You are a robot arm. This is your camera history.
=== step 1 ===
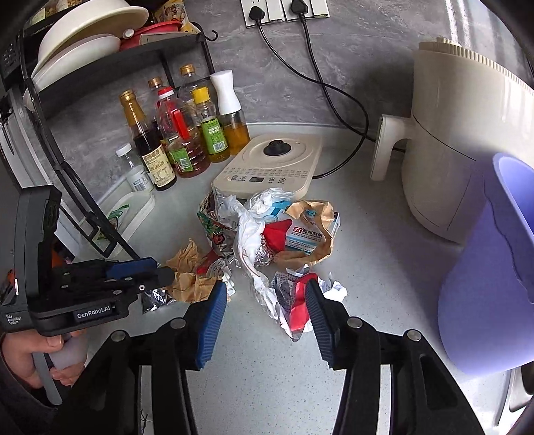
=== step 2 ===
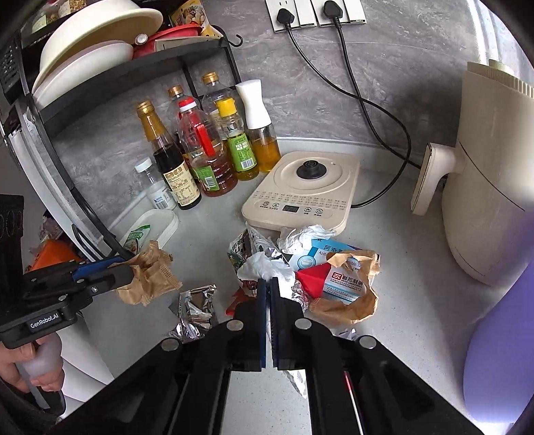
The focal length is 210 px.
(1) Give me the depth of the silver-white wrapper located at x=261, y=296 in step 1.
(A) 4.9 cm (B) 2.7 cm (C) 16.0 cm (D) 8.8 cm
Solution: (C)
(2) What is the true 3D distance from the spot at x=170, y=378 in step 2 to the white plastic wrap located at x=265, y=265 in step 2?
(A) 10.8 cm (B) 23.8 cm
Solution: (A)
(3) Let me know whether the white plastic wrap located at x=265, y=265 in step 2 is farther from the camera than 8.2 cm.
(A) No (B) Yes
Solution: (B)
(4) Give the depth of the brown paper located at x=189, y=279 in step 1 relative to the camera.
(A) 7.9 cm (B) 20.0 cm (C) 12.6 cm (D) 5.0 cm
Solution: (B)
